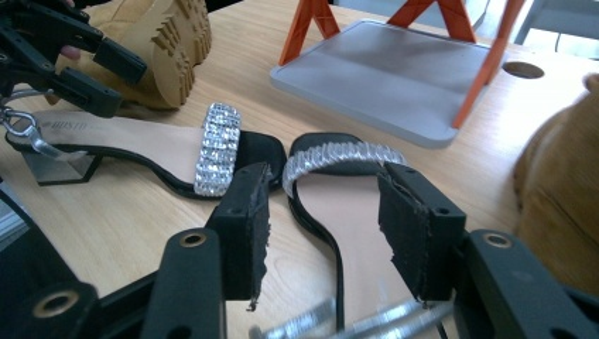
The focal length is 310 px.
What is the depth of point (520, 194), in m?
0.25
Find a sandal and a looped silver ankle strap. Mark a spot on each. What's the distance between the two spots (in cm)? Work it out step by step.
Sandal: at (163, 146), depth: about 28.8 cm
Looped silver ankle strap: at (318, 157), depth: about 24.2 cm
Gap across the image: about 14.3 cm
Depth gap = 28.8 - 24.2 = 4.6 cm
Total distance = sqrt(gap across the image^2 + depth gap^2) = sqrt(14.3^2 + 4.6^2) = 15.0 cm
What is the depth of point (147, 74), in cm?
31.1
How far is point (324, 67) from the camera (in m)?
0.41
